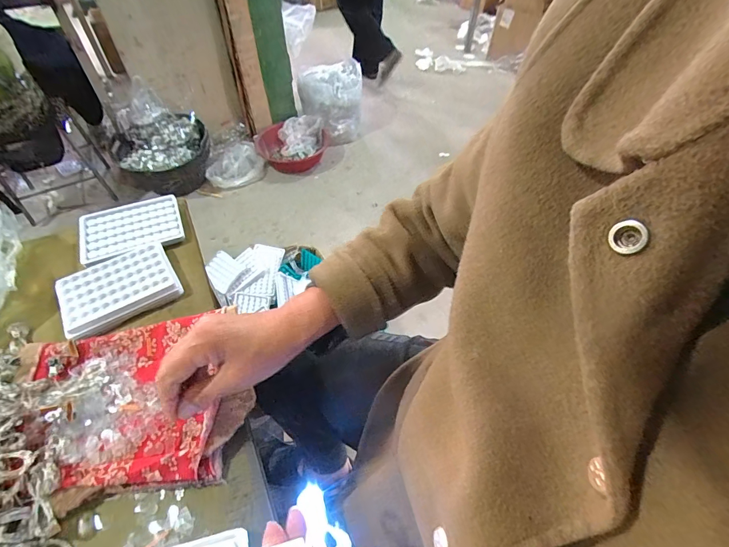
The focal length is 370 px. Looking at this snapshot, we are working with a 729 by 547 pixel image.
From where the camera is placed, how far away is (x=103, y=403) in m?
0.342

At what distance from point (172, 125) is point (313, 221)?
0.758m

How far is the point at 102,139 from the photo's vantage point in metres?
1.873

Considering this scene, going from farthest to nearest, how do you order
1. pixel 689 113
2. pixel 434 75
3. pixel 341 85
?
pixel 434 75
pixel 341 85
pixel 689 113

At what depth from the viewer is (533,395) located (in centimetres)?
19.3

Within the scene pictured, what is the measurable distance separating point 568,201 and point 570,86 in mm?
54

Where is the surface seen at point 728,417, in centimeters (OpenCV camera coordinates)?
(11.9, 4.7, 12.3)

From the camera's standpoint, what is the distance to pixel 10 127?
1227 millimetres

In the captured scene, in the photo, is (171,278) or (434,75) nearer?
(171,278)

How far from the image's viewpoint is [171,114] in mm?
1614

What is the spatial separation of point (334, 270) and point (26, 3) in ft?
6.390

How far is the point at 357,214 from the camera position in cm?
160.4

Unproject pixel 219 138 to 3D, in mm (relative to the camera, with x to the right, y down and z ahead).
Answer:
(-720, -667, 1796)

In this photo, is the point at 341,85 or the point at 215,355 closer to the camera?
the point at 215,355

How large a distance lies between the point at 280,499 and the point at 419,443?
59.7 cm

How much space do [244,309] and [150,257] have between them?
0.481 meters

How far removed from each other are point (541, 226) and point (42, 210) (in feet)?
6.515

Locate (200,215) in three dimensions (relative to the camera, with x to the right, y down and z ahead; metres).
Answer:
(-0.717, -0.252, 1.575)

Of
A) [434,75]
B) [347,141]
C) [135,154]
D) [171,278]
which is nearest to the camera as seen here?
[171,278]

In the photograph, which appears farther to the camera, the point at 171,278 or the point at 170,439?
the point at 171,278

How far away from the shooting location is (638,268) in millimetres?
121

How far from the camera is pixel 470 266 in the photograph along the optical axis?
0.216 meters

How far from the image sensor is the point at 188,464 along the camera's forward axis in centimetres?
31.3
